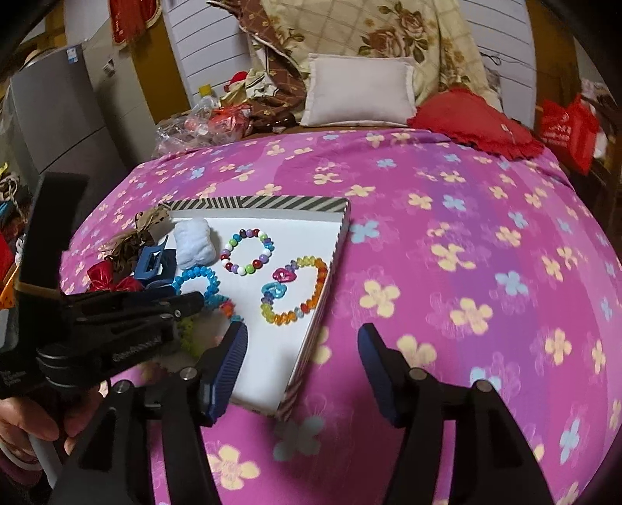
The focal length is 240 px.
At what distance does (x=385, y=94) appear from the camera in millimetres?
614

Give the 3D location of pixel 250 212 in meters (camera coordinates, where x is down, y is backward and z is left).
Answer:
(-0.073, -0.315, 0.068)

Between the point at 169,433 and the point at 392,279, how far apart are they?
0.21 metres

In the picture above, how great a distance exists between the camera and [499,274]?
0.19 meters

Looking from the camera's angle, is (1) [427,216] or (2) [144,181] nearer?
(1) [427,216]

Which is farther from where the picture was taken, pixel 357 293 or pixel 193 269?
pixel 193 269

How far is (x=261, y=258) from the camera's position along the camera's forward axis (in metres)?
0.26

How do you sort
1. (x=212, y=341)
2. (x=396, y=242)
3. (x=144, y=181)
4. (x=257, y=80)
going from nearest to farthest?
(x=212, y=341)
(x=396, y=242)
(x=144, y=181)
(x=257, y=80)

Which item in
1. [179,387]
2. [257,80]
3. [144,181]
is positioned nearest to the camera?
[179,387]

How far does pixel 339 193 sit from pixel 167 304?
0.900 feet

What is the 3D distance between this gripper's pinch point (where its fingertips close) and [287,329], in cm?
7.4

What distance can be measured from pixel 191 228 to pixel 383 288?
0.751ft

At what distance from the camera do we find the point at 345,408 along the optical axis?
0.15m

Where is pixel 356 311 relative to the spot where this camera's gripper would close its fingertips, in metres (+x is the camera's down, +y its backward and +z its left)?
(0.003, -0.071, -0.048)

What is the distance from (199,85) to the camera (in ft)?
2.98

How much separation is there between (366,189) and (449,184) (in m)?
0.14

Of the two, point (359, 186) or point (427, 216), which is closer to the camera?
point (427, 216)

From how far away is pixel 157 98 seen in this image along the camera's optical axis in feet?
3.16

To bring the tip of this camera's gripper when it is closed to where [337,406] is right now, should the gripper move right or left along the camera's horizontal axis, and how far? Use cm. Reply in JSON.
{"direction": "right", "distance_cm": 2.6}

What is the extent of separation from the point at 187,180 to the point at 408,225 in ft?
1.67

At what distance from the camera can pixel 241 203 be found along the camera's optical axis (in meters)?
0.31

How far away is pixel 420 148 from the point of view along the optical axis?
412 millimetres

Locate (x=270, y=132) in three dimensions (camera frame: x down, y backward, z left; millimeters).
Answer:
(-501, -789, 110)

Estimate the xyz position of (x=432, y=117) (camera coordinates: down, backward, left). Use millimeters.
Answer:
(-418, -498, -374)

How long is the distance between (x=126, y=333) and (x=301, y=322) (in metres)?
0.14

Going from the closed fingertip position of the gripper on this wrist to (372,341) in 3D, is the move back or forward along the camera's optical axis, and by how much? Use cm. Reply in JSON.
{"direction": "back", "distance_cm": 2.9}

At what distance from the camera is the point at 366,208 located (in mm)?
298
